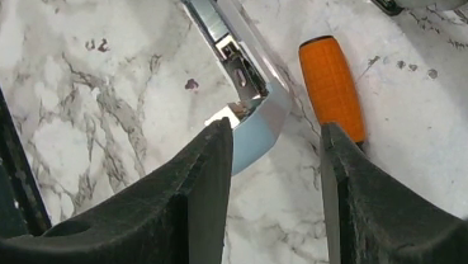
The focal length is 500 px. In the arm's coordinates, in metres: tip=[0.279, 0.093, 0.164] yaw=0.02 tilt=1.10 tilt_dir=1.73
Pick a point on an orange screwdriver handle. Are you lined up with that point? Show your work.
Orange screwdriver handle: at (327, 72)
Where the gripper would land if lowered straight down: (356, 154)
Offset right in the image ~ -0.009 m
Offset up in the image ~ 0.044 m
Image right, in the arm's axes = (cos(yaw), sin(yaw)) = (cos(0.02), sin(0.02)) = (1.000, 0.020)
Image up, in the arm's axes = (-sin(yaw), cos(yaw)) = (-0.020, 1.000)
Move = offset right * image right + offset up * image up = -0.009 * (1.000, 0.020) + 0.044 * (-0.020, 1.000) = (-0.010, 0.044) m
Target = tip + move = (0.279, 0.093) + (-0.010, 0.044) = (0.269, 0.137) m
Length of the move = sqrt((-0.010)**2 + 0.044**2) = 0.045 m
Lined up (within 0.02 m)? 0.045 >= 0.02, so no
